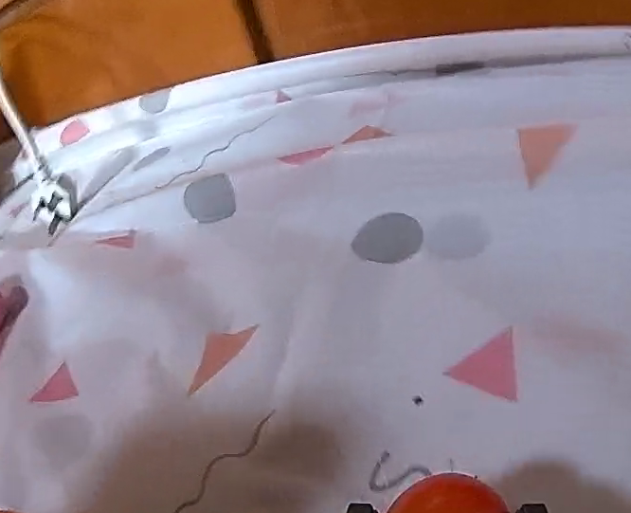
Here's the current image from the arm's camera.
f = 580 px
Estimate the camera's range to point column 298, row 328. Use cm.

around 22.2 cm

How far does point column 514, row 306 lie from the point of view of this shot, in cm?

around 19.8 cm

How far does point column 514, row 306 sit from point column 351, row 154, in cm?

around 11.1 cm

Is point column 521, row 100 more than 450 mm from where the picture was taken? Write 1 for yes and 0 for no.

0

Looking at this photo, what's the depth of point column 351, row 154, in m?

around 0.270 m

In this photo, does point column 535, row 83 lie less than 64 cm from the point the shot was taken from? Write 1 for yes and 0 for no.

1

